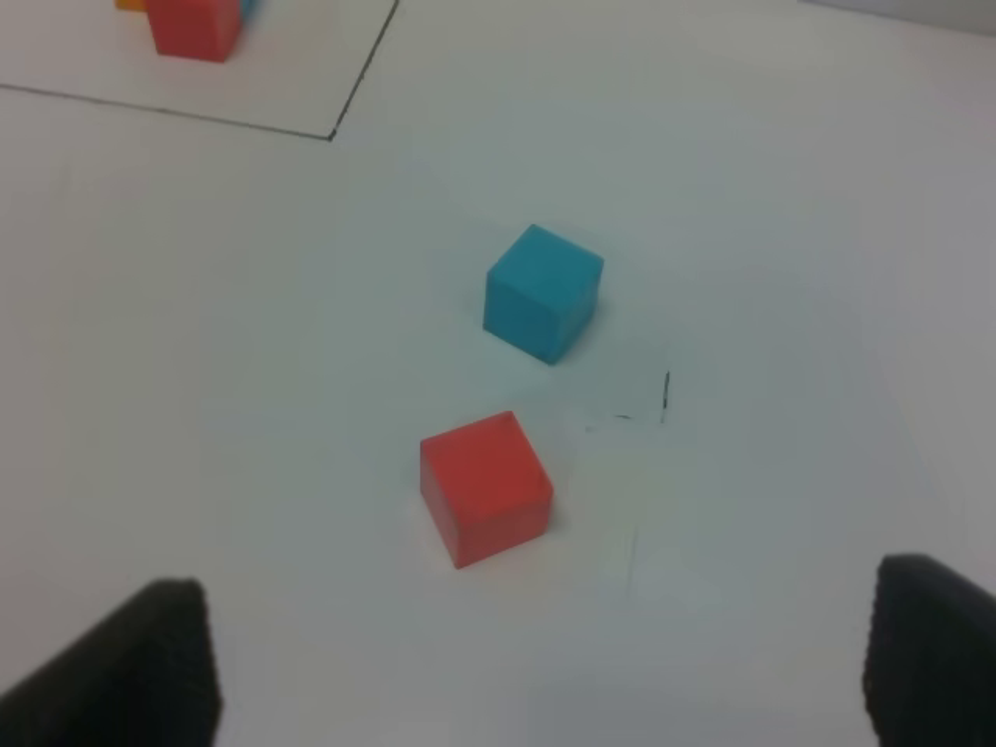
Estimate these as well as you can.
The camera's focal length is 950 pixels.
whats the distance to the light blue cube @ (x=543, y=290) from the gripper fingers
12 in

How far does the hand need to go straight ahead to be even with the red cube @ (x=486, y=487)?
8 in

